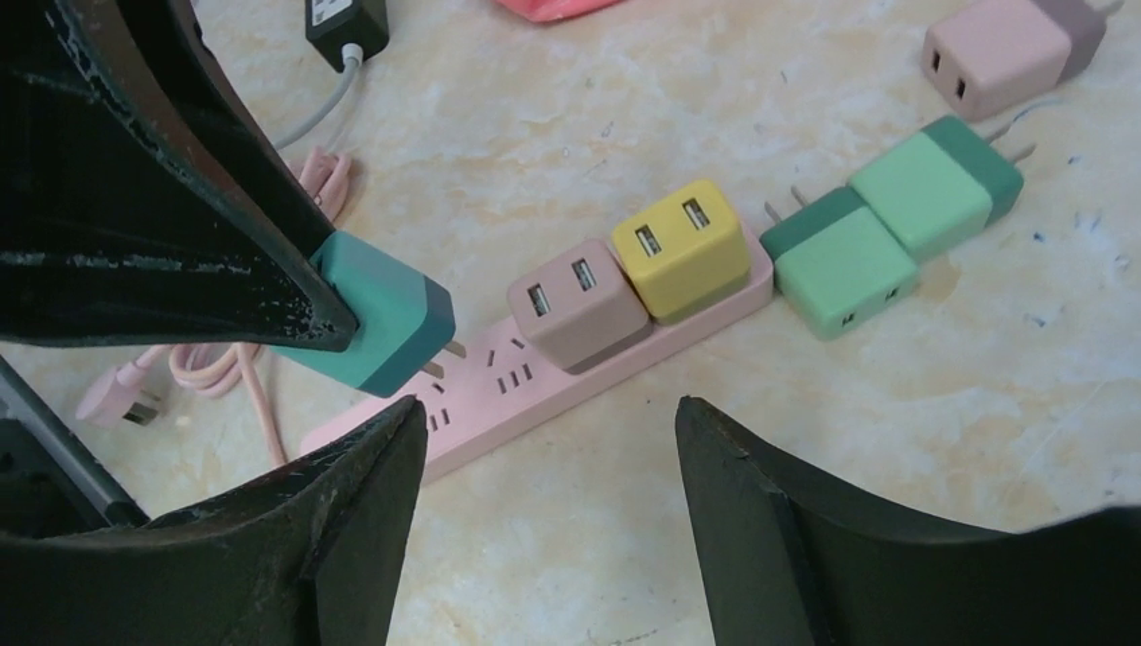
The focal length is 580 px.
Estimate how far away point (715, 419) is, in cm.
12.4
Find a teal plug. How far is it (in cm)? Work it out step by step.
Location: (397, 303)
Edges: (343, 383), (398, 262)
Size in pixels = √((398 - 343)² + (383 - 262)²) = 133 px
True size ≈ 4.2 cm
Distance = focal length × true size / size in pixels = 580 × 4.2 / 133 = 18.3 cm
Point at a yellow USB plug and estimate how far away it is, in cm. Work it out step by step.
Location: (678, 242)
Edges: (633, 283), (739, 222)
Size in pixels = √((739 - 633)² + (283 - 222)²) = 122 px
True size ≈ 3.9 cm
Distance = focal length × true size / size in pixels = 580 × 3.9 / 122 = 18.5 cm
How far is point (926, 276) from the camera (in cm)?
22.7
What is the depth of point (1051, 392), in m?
0.20
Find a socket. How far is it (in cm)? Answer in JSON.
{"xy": [505, 390], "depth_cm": 24.7}
